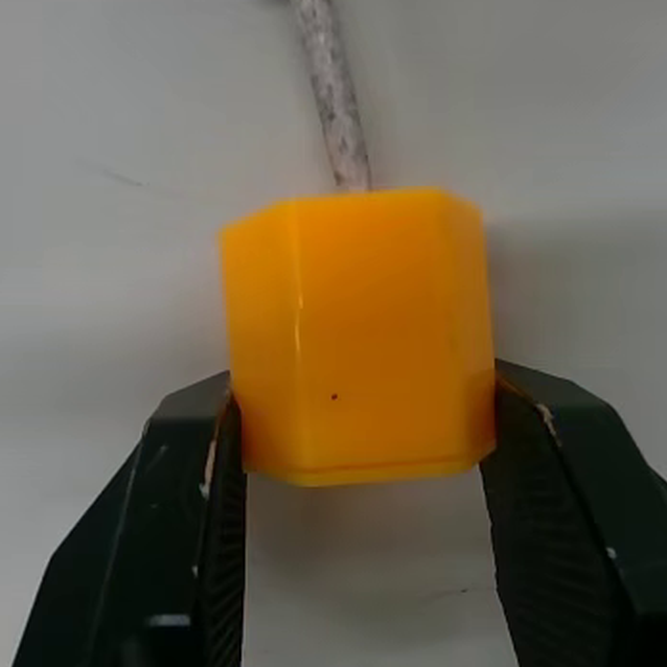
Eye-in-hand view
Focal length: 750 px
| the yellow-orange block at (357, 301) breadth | 3.0 centimeters |
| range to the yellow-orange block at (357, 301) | 7.7 centimeters |
